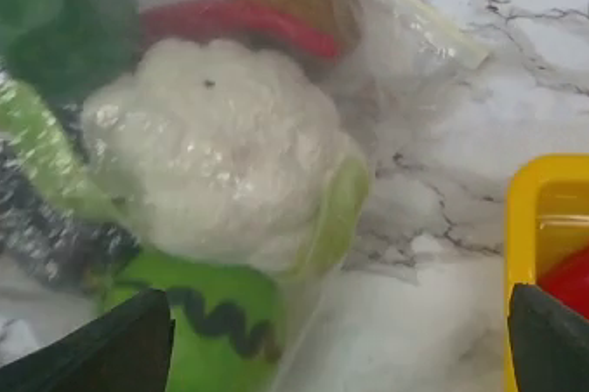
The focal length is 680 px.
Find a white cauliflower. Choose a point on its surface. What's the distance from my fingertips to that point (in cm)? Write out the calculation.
Where the fingertips would meet: pixel (338, 302), depth ≈ 14.9 cm
White cauliflower: pixel (219, 146), depth ≈ 24.8 cm
Forward = object depth - fingertip depth = 24.8 - 14.9 = 9.9 cm
Right of the fingertips ≈ -4.7 cm
Down from the fingertips ≈ -4.3 cm
Total distance = √(forward² + right² + down²) = √(9.9² + (-4.7)² + (-4.3)²) = 11.8 cm
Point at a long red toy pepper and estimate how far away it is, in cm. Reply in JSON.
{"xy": [209, 18], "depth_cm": 28.3}
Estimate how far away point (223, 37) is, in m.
0.274
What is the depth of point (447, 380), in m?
0.320
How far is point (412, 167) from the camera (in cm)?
33.7
